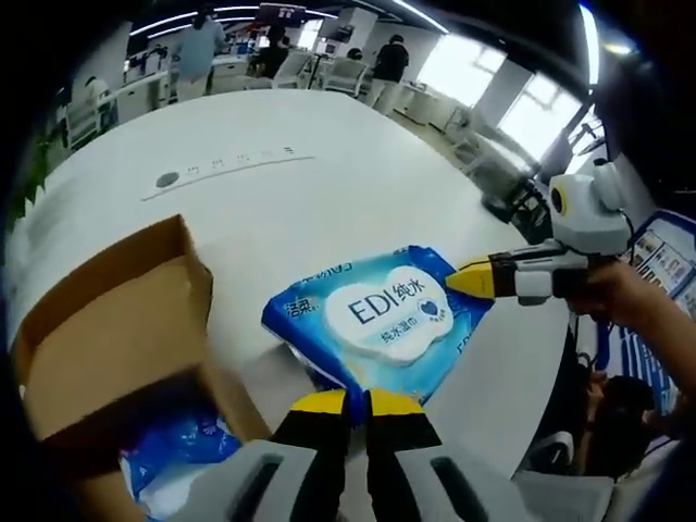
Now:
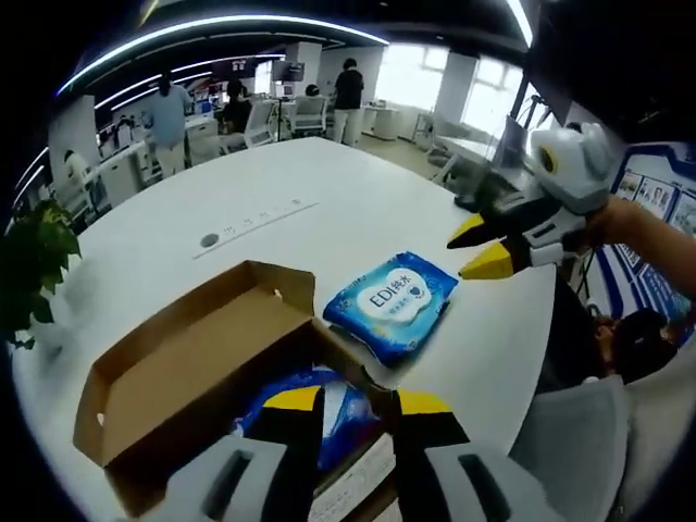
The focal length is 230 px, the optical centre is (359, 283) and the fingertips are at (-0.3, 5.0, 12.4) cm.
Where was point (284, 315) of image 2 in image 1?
[181, 323]
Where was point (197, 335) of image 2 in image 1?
[108, 310]
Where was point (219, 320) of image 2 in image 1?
[132, 293]
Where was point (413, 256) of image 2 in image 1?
[433, 254]
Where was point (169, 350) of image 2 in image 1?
[83, 322]
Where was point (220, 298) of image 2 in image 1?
[142, 262]
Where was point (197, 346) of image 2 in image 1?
[107, 327]
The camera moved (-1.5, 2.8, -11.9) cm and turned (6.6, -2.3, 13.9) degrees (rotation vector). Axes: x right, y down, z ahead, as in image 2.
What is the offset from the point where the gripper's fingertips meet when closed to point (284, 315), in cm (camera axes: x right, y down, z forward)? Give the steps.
Match in image 1: (181, 323)
Lens distortion: too large to triangulate
Estimated depth ≈ 21.1 cm
Right of the camera ≈ -7.2 cm
Down from the camera ≈ 3.1 cm
From the fingertips = (right, down, depth) − fingertips = (-7.2, 3.1, 21.1) − (-0.3, 5.0, 12.4) = (-6.9, -1.9, 8.7) cm
Would the fingertips close on that exact spot? no
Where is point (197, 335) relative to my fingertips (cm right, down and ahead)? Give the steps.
Match in image 1: (108, 310)
Lens distortion: too large to triangulate
Estimated depth ≈ 21.6 cm
Right of the camera ≈ -19.0 cm
Down from the camera ≈ 6.1 cm
From the fingertips = (right, down, depth) − fingertips = (-19.0, 6.1, 21.6) − (-0.3, 5.0, 12.4) = (-18.7, 1.1, 9.2) cm
Would the fingertips close on that exact spot? no
